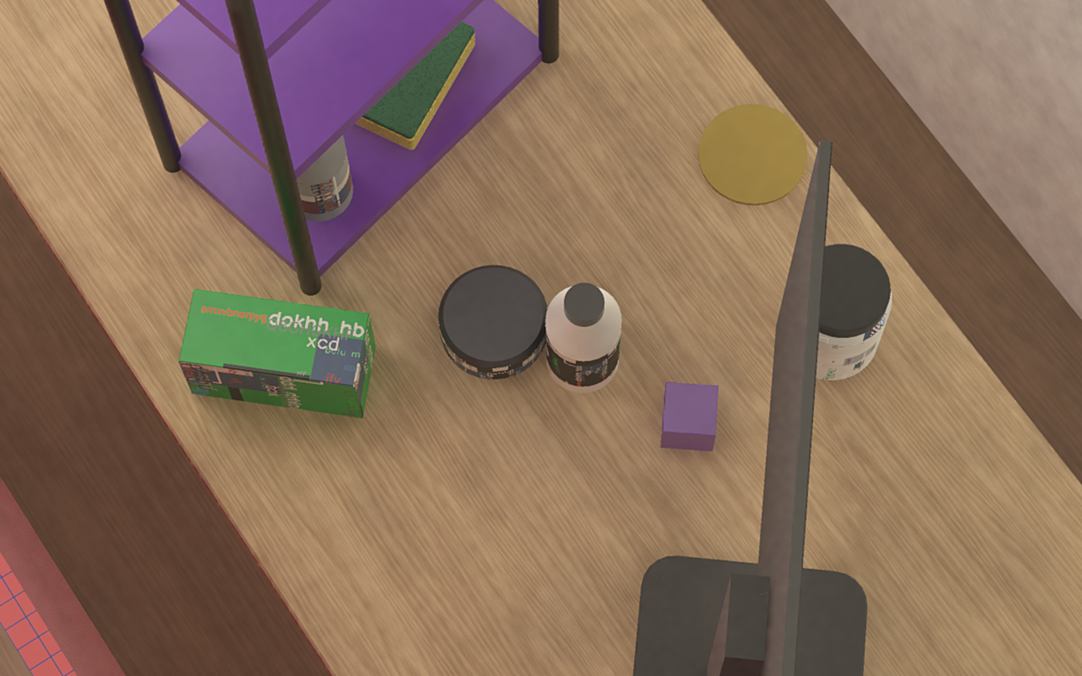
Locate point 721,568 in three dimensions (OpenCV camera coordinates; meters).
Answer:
(0.136, 0.173, 1.895)

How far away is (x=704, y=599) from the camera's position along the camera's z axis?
6.189 feet

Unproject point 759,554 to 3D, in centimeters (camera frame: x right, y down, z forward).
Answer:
(15.6, 15.4, 179.5)

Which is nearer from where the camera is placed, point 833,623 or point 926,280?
point 833,623

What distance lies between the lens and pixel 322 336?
1.889 metres

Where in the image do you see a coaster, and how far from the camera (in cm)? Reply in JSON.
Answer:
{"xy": [752, 155], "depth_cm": 201.8}

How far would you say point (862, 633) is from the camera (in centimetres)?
187.7

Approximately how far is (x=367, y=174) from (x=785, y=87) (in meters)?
0.838

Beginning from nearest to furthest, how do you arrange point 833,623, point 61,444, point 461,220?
point 833,623 < point 461,220 < point 61,444

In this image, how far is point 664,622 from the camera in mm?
1881

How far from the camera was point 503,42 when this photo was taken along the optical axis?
2.041 m

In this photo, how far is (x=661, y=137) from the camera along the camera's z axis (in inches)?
79.84

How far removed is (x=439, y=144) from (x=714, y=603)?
43.0cm

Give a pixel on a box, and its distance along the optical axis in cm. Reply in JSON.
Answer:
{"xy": [278, 353], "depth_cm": 188.5}

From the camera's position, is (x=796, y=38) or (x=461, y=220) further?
(x=796, y=38)

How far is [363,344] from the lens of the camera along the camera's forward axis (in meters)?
1.890

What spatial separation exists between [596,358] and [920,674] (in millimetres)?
337

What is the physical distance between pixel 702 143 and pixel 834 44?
0.762 metres

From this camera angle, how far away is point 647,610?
1.884 metres
